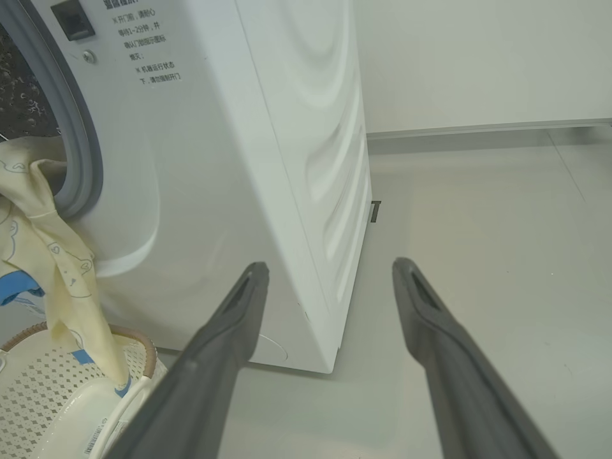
[request] For this image, determine the depth of the surface at (x=611, y=386).
[reply] around 35.5cm
[request] How far away does the washing machine located at (x=230, y=160) sit from the point where this was shot?
[reply] around 22.8cm
[request] What is the distance between the camera and the surface at (x=568, y=219)?
[reply] around 55.9cm
[request] Quick one: depth of the basket located at (x=20, y=395)?
[reply] around 48.5cm
[request] What's the camera depth reading for the surface at (x=189, y=273)?
[reply] around 35.0cm
[request] Relative to the camera, is the surface at (x=447, y=373) farther off than the surface at (x=141, y=125)? Return a boolean.
[reply] false
